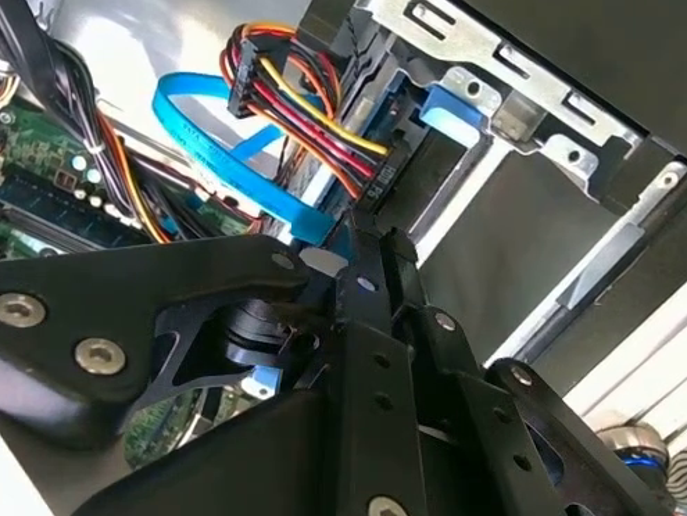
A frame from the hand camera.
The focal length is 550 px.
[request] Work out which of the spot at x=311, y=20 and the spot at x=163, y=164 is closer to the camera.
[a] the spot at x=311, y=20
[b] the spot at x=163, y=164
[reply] [a] the spot at x=311, y=20
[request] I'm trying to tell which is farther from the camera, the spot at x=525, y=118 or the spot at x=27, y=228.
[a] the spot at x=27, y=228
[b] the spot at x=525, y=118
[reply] [a] the spot at x=27, y=228
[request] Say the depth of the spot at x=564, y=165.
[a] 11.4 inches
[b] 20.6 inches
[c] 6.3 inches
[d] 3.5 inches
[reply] [c] 6.3 inches
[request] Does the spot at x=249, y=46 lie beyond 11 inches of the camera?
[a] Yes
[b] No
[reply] [b] No
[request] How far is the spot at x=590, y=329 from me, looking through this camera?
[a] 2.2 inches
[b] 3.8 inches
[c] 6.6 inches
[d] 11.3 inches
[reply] [c] 6.6 inches
